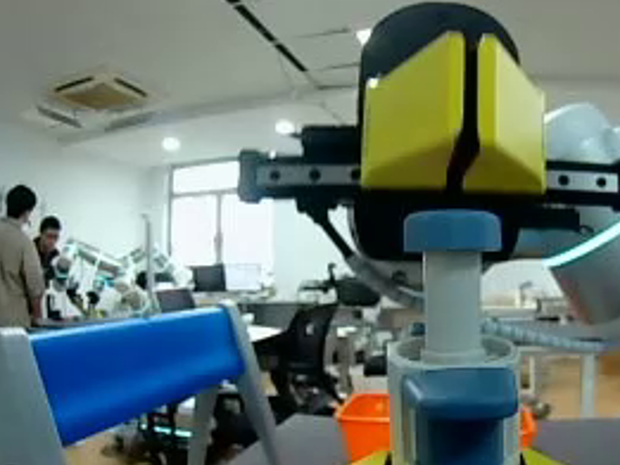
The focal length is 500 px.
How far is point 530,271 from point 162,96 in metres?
4.17

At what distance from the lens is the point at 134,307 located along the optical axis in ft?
9.69

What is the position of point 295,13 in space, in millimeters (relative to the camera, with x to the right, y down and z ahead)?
(-155, -1369, 2976)

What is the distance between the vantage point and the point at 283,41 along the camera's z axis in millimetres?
3391

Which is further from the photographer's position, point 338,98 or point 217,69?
point 338,98

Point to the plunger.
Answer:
(452, 233)

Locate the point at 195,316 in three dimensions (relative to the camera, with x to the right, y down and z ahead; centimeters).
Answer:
(-10.7, 7.5, 45.5)

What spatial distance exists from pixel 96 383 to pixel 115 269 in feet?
9.22

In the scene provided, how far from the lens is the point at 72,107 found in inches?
171.30

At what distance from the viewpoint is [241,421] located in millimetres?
1785

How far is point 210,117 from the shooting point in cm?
468.1

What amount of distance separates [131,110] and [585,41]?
4.00 m

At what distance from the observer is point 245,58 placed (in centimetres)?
364.7

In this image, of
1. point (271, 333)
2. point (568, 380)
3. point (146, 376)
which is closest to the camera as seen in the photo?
point (146, 376)

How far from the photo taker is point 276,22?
308.5 centimetres

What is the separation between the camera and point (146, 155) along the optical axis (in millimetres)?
6025

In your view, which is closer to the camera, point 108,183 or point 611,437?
point 611,437

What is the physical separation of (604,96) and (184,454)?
4.23m
